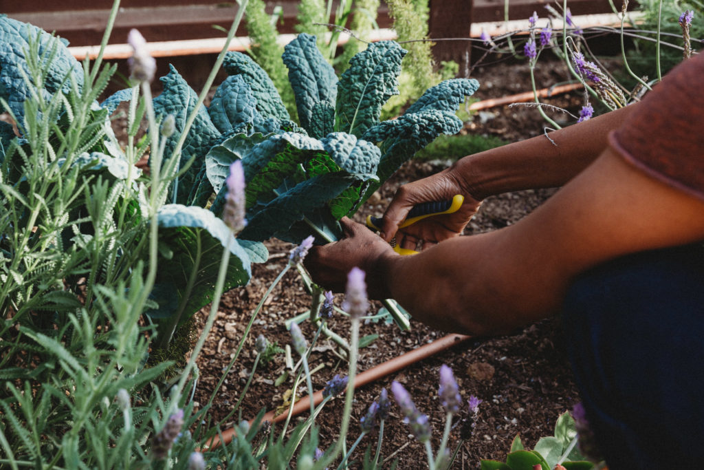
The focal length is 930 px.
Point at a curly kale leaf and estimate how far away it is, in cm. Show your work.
Location: (304, 182)
Opposite edges: (247, 206), (378, 149)
Apparent size = √((378 − 247)² + (206 − 149)²) = 143 px
Physical size ≈ 18.1 cm
Depth = focal length × physical size / apparent size = 930 × 18.1 / 143 = 117.7 cm
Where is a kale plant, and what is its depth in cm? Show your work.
Location: (320, 138)
Opposite edges: (179, 183), (475, 87)
Apparent size = √((475 − 179)² + (183 − 87)²) = 311 px
Physical size ≈ 42.1 cm
Depth = focal length × physical size / apparent size = 930 × 42.1 / 311 = 125.9 cm
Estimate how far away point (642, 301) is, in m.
0.935
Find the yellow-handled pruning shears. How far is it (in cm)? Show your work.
Location: (419, 216)
Opposite edges: (372, 229), (464, 198)
Apparent size = √((464 − 372)² + (229 − 198)²) = 97 px
Physical size ≈ 13.6 cm
Depth = focal length × physical size / apparent size = 930 × 13.6 / 97 = 130.4 cm
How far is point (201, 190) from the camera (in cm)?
125.0
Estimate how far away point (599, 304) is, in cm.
93.6
